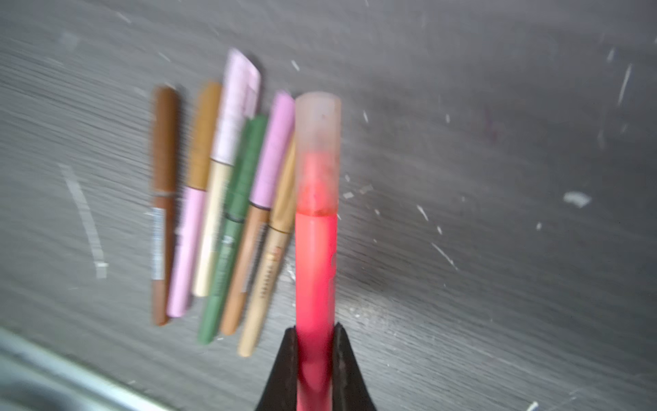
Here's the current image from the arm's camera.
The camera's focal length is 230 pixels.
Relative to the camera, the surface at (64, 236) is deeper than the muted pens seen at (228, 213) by 2.7 cm.
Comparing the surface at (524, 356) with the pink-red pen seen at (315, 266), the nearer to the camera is the pink-red pen seen at (315, 266).
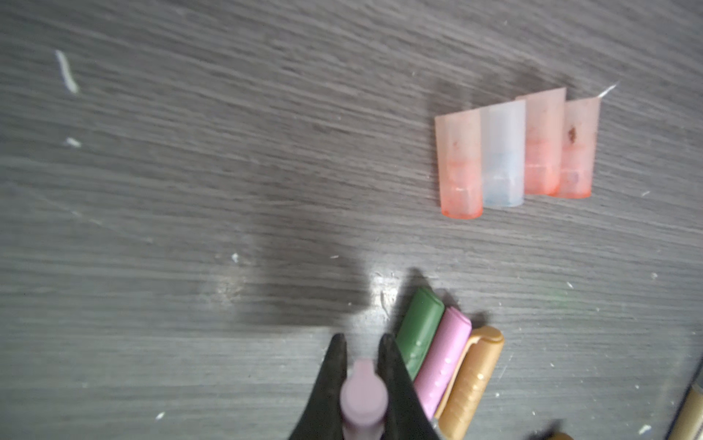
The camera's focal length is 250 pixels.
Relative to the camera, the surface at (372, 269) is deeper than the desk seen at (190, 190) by 2.1 cm.
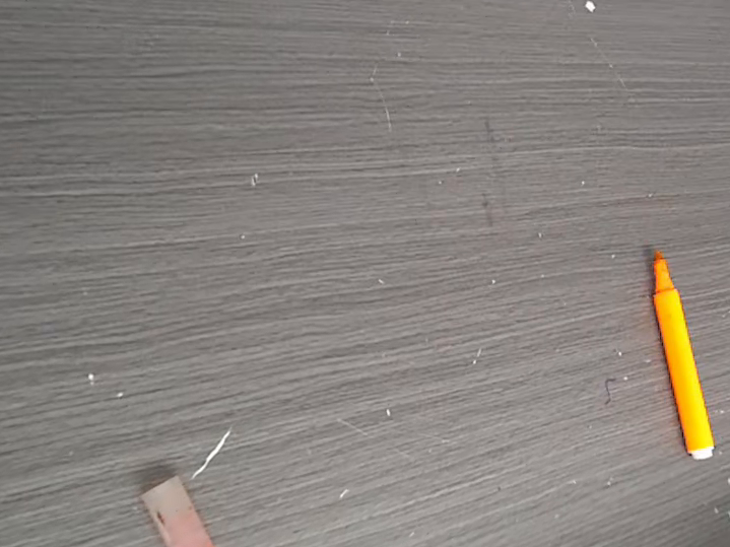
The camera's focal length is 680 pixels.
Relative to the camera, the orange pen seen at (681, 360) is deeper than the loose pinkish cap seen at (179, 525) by 10.8 cm.
